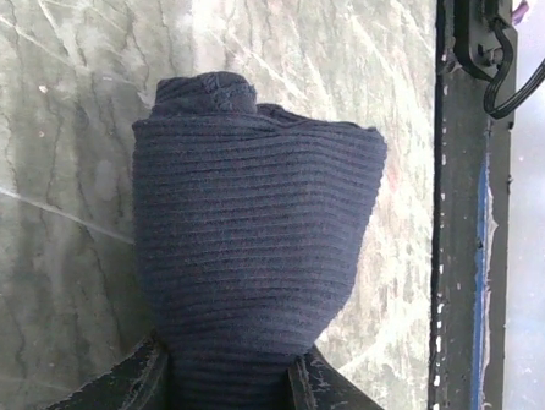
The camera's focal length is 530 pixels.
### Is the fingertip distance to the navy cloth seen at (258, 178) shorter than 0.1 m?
yes

